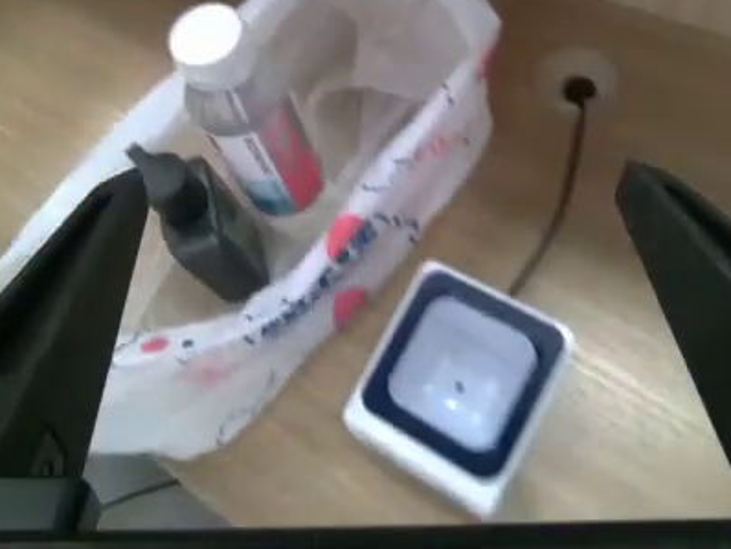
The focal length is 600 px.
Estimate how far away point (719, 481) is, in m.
0.31
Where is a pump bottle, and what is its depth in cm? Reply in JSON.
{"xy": [197, 228], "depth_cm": 36.6}
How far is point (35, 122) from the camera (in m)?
0.52
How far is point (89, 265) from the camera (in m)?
0.10
